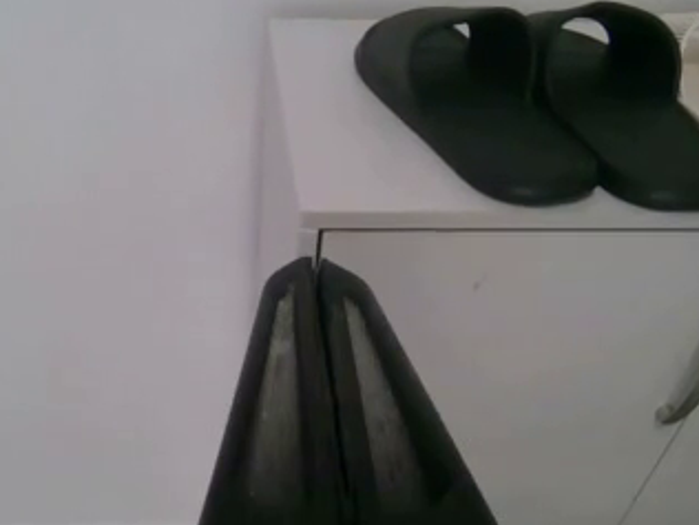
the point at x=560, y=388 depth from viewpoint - 399 mm.
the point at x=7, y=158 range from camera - 539 mm.
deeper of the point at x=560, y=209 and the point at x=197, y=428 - The point at x=197, y=428.
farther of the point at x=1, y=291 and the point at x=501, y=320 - The point at x=1, y=291.
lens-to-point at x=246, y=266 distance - 631 mm.
